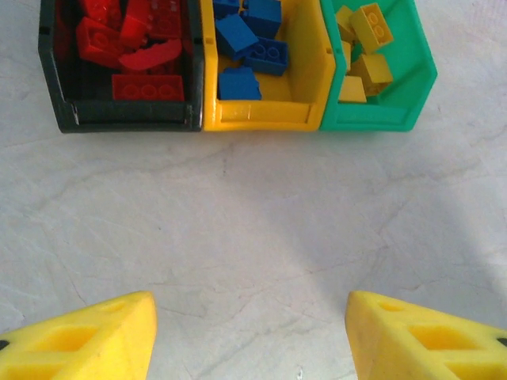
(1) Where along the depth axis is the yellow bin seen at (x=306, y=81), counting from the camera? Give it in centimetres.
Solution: Around 32 cm.
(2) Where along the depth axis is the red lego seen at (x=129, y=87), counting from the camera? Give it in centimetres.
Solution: Around 29 cm.
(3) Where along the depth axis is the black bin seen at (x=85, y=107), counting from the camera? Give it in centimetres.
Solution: Around 25 cm.
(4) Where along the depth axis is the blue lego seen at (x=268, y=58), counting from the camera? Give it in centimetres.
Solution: Around 34 cm.
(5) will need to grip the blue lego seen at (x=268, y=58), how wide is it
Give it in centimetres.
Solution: Just about 4 cm.
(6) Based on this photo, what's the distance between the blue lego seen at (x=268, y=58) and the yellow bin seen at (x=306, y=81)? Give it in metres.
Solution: Just about 0.05 m.
